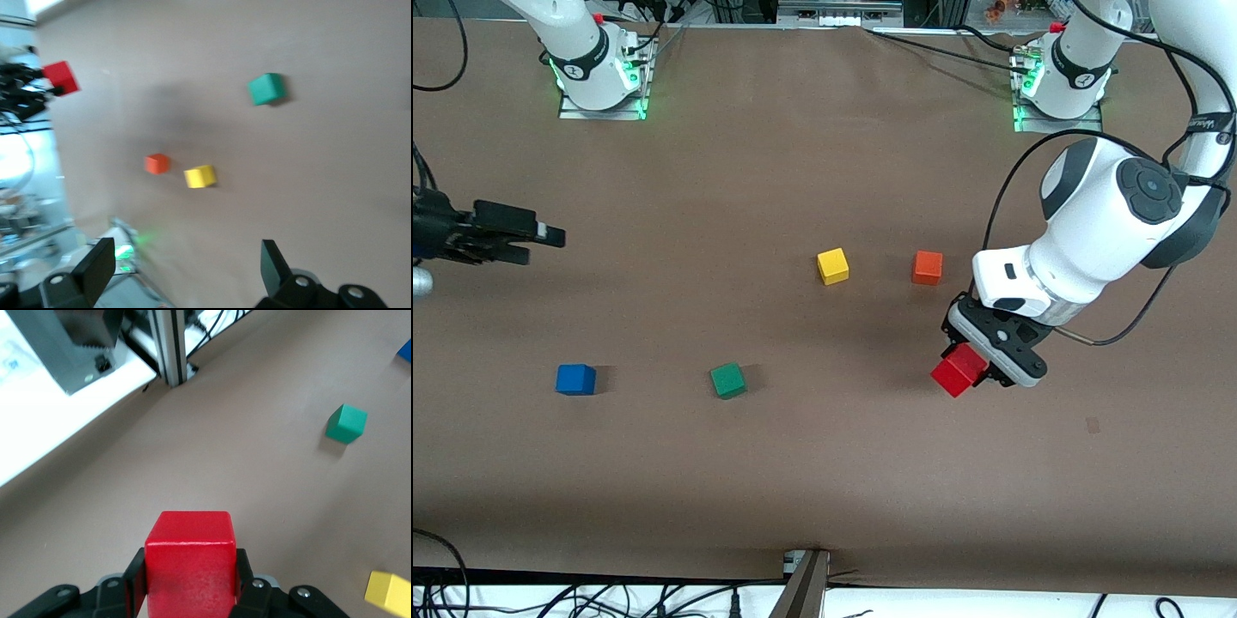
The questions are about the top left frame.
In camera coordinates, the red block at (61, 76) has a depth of 0.530 m.
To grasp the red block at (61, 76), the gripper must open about 0.049 m.
